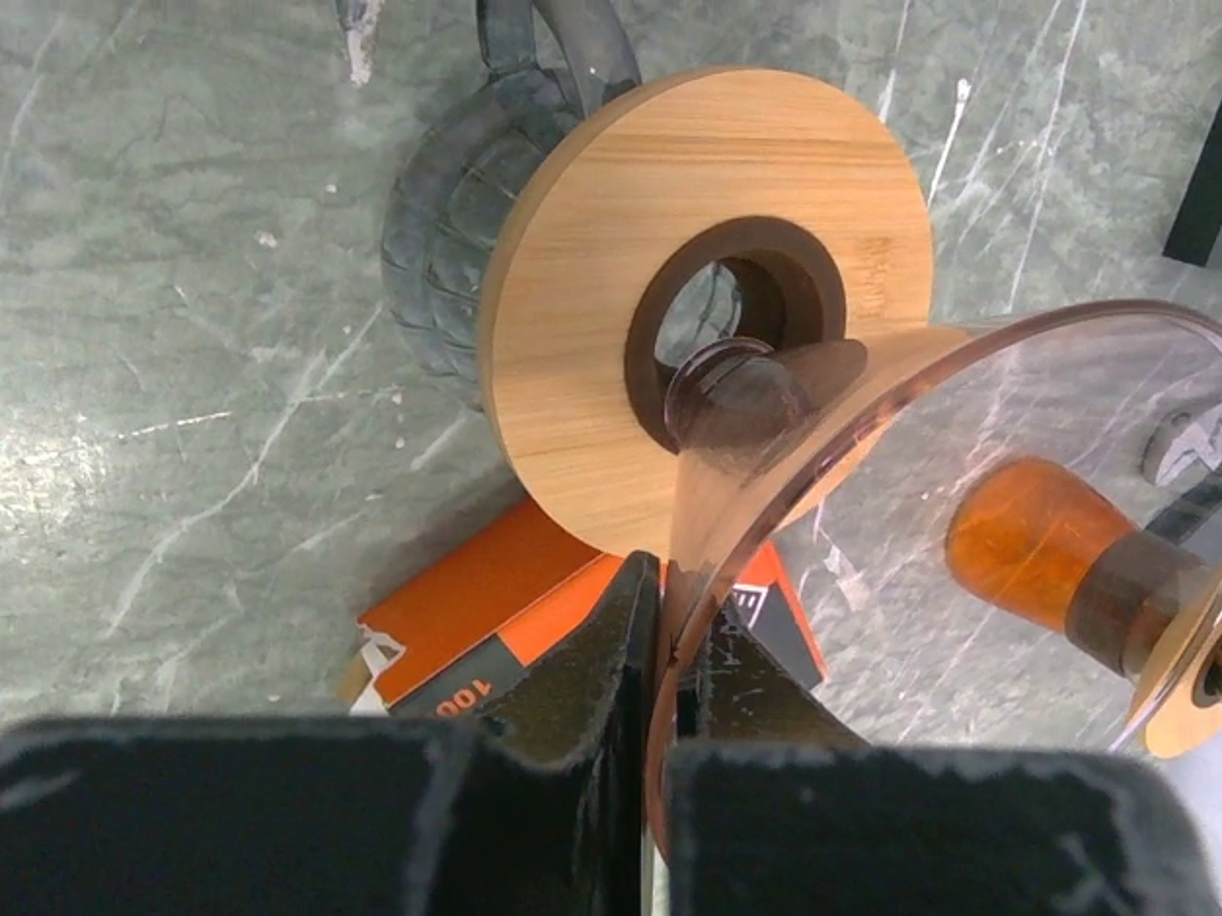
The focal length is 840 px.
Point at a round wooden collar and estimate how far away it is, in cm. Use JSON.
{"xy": [737, 170], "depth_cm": 17.8}
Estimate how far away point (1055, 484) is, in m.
0.157
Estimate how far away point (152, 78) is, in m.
0.205
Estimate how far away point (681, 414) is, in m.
0.198
